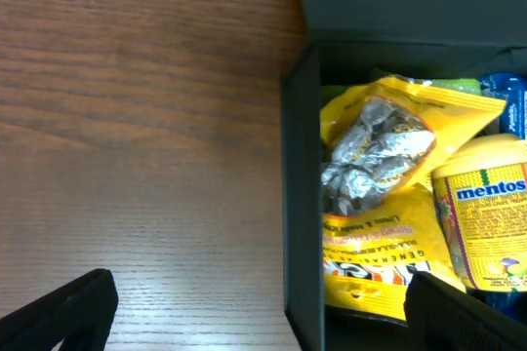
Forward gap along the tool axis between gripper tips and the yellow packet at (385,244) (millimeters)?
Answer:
74 mm.
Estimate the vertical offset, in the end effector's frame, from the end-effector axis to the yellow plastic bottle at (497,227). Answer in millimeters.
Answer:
36 mm down.
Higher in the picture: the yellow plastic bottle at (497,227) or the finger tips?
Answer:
The yellow plastic bottle at (497,227).
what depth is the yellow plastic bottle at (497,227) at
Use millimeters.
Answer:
184 mm.
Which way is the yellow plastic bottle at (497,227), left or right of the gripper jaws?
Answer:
Right.
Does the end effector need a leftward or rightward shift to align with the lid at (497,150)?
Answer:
Right.
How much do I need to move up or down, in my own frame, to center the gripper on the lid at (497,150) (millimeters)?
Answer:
3 mm up.
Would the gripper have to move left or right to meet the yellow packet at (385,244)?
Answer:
Right.
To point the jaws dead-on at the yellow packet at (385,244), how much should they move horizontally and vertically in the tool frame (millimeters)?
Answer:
72 mm right and 41 mm down.
